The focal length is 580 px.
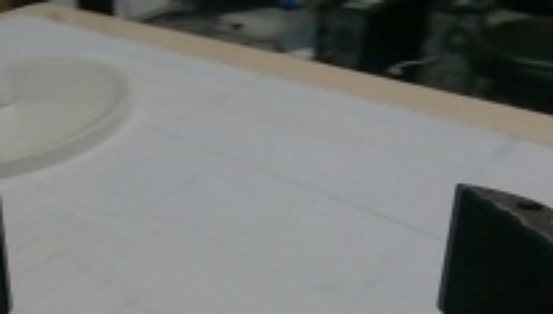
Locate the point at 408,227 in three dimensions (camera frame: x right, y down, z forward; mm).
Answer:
(67, 38, 321)

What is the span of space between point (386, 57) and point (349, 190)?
5.193ft

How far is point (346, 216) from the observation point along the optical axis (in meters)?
0.33

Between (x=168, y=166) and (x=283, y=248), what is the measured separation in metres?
0.11

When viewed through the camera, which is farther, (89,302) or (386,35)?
(386,35)

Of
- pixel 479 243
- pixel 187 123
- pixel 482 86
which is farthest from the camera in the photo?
pixel 482 86

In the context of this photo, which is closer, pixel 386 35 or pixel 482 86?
pixel 482 86

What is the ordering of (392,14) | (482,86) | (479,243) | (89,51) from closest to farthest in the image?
(479,243), (89,51), (482,86), (392,14)

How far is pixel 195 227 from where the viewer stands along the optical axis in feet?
1.03

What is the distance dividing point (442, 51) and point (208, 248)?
166.1 centimetres

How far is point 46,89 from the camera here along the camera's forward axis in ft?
1.51

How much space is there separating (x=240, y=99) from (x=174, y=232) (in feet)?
0.59

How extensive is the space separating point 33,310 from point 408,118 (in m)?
0.29

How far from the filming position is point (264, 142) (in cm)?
40.3

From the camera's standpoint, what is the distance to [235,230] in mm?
313

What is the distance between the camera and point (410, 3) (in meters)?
1.88

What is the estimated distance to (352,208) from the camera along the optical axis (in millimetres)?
335

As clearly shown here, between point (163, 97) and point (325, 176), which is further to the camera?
point (163, 97)

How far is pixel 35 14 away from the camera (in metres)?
0.76

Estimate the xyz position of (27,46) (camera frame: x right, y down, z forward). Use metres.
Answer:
(-0.266, -0.120, 0.592)

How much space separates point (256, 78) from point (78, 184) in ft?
0.67

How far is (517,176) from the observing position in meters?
0.37

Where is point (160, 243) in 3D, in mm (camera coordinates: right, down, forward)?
(-62, 46, 301)
